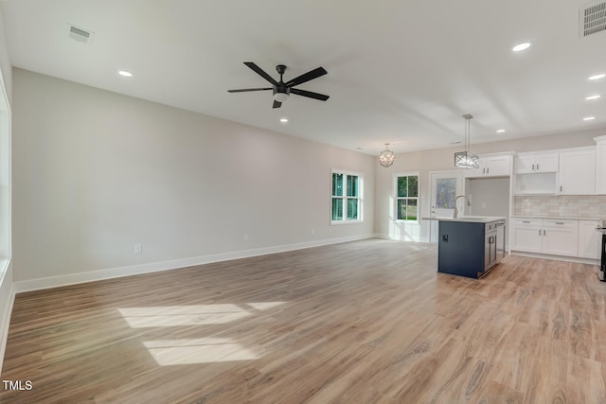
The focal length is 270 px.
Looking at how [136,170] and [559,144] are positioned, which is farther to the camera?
[559,144]

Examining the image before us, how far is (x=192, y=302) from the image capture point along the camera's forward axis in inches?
129

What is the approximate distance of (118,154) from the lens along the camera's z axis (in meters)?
4.26

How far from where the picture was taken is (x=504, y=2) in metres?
2.22

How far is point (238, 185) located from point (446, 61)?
4247 millimetres

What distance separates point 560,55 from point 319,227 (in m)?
5.73

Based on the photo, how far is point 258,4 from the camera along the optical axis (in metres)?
2.30

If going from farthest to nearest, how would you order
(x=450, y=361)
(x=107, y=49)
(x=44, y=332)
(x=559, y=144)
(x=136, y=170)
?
(x=559, y=144) > (x=136, y=170) > (x=107, y=49) > (x=44, y=332) > (x=450, y=361)

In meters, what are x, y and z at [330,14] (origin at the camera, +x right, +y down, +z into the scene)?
(0.25, -1.68, 2.41)

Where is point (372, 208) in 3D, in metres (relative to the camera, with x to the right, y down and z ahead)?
(2.47, 0.23, 9.52)

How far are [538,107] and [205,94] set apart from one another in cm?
556

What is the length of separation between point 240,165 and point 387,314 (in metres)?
4.19

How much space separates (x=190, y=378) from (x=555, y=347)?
3000 millimetres

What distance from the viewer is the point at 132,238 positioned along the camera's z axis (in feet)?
14.4

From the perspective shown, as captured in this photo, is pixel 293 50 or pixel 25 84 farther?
pixel 25 84

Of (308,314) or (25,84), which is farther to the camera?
(25,84)

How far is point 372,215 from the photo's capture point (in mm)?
9531

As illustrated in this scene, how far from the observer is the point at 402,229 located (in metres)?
8.91

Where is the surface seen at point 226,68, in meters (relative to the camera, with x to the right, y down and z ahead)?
(-0.97, -1.70, 3.42)

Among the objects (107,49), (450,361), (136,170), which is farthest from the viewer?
(136,170)

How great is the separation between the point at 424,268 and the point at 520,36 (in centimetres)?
378

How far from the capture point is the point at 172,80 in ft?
12.5

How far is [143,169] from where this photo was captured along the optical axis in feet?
14.8
